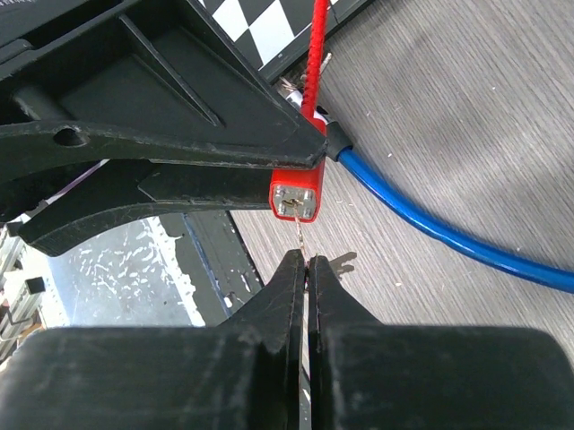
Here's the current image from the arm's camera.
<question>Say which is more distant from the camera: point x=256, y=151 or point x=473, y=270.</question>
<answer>point x=473, y=270</answer>
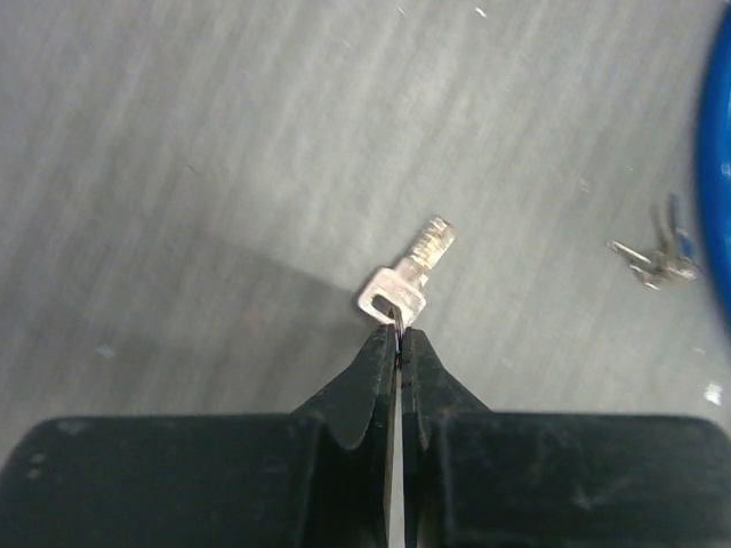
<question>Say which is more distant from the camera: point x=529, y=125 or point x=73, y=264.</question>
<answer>point x=529, y=125</answer>
